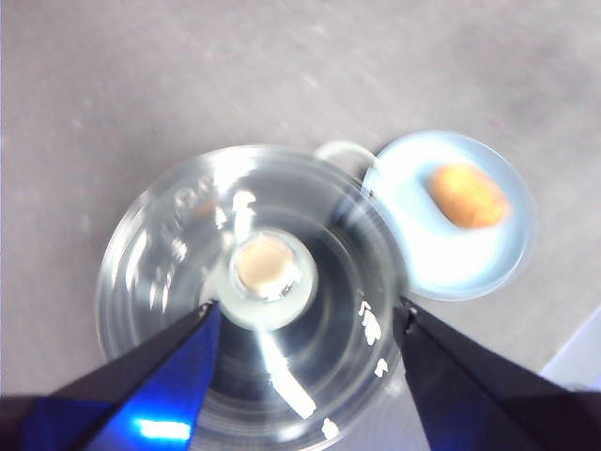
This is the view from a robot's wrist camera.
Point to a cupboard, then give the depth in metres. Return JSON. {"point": null, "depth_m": null}
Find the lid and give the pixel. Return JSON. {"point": [254, 291]}
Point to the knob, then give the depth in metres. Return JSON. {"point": [263, 267], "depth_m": 0.281}
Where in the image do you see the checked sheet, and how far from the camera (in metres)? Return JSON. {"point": null, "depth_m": null}
